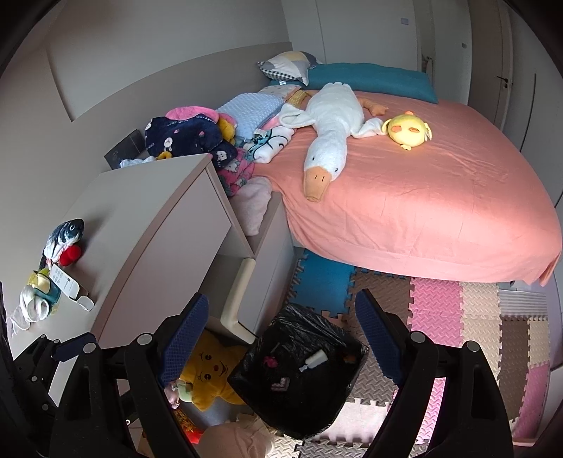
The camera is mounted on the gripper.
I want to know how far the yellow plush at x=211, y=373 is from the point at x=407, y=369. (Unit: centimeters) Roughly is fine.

approx. 83 centimeters

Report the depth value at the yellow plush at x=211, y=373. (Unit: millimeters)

approx. 672 millimeters

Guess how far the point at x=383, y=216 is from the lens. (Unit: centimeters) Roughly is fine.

approx. 67 centimeters

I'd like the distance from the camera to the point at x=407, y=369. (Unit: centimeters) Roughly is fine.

approx. 6 centimeters

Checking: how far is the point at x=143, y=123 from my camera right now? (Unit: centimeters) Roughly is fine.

approx. 62 centimeters

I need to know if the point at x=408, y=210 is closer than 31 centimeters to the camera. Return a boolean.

false

